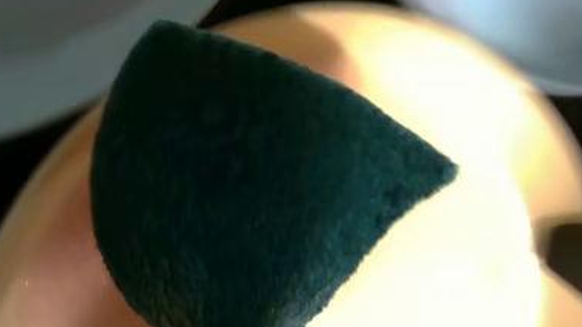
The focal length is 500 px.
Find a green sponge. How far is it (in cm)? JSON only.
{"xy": [258, 174], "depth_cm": 8.5}
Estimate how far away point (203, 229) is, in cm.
8.5
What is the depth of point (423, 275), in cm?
15.2
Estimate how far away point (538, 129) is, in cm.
14.7
